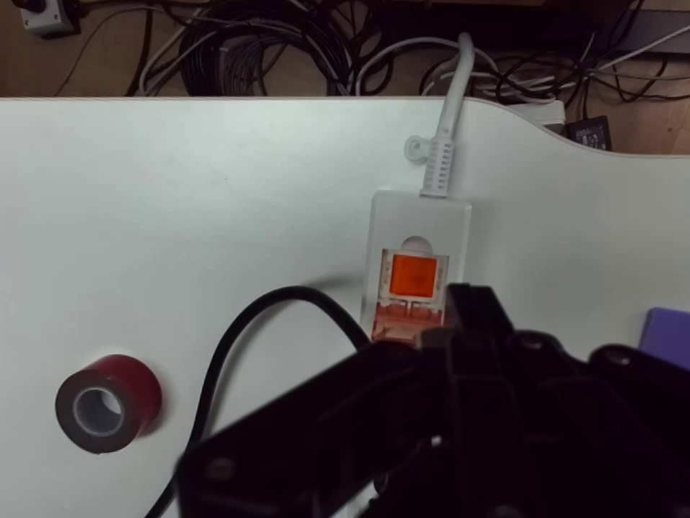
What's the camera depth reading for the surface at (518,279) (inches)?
11.3
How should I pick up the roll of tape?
Grip it by its outer sides
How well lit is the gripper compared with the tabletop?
Much darker, almost a silhouette
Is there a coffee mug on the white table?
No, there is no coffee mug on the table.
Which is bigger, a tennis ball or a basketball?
A basketball
